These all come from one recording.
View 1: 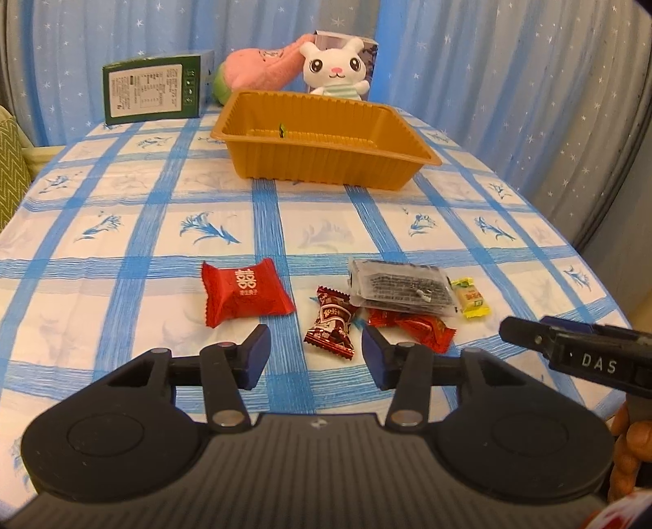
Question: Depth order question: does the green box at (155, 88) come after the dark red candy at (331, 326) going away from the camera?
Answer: yep

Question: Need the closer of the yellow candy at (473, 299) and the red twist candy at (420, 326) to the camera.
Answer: the red twist candy

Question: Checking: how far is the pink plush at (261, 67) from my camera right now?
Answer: 54.0 centimetres

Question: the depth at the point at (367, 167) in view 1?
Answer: 35.6 centimetres

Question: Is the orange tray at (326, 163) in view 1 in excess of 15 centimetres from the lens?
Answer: yep

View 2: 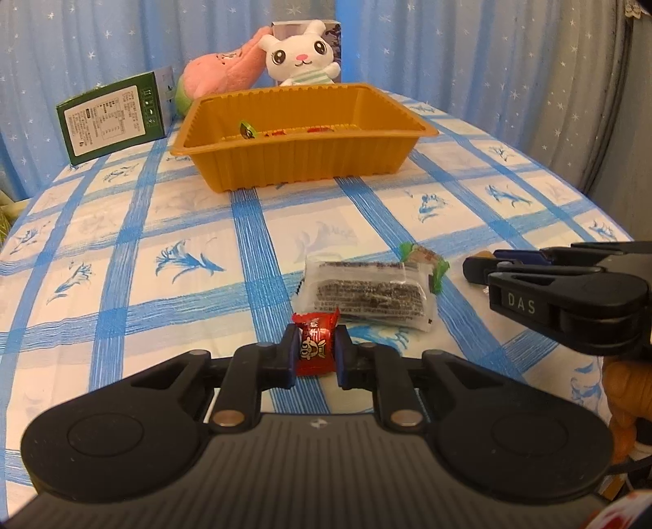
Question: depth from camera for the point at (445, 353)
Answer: 9.1 centimetres

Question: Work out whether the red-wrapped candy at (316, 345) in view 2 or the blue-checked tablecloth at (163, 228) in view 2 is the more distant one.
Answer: the blue-checked tablecloth

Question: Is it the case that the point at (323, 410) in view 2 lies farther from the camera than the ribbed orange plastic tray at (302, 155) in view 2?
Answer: nope

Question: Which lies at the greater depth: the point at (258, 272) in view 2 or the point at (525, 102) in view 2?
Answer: the point at (525, 102) in view 2

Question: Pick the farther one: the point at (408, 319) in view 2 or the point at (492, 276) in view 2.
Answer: the point at (408, 319) in view 2

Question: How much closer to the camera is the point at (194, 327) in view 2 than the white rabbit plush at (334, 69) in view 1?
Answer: 31.6 centimetres

